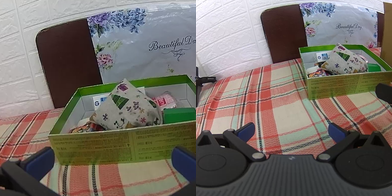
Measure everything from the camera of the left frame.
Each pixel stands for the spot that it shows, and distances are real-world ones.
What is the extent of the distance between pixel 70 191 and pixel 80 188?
1.7 cm

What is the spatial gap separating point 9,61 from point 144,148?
1.608ft

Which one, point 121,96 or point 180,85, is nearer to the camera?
point 121,96

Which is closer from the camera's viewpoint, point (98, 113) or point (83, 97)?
point (98, 113)

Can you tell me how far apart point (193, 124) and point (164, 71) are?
0.321 metres

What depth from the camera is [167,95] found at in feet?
1.098

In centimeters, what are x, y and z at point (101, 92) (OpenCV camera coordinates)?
(0.9, -1.4, 45.6)

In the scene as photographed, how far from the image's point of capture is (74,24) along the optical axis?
0.490m

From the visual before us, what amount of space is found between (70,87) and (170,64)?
0.306 metres

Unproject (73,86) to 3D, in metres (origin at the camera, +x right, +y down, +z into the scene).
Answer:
(-0.074, -0.035, 0.551)

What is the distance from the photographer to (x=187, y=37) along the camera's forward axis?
0.486 m

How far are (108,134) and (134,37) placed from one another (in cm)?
33.0

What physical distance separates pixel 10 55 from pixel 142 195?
0.533 m

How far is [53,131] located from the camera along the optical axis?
303 mm

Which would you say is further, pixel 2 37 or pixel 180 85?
pixel 2 37

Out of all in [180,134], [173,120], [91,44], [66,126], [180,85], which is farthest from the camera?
[91,44]

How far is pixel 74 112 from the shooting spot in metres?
0.412

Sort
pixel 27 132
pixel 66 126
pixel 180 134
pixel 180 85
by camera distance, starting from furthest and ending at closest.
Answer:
pixel 27 132 > pixel 180 85 > pixel 66 126 > pixel 180 134

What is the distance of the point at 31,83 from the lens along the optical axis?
1.868 ft

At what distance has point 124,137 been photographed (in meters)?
0.260

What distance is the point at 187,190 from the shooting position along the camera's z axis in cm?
5.9

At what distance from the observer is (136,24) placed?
1.575 ft

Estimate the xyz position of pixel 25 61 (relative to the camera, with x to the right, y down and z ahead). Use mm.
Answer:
(-228, -114, 545)
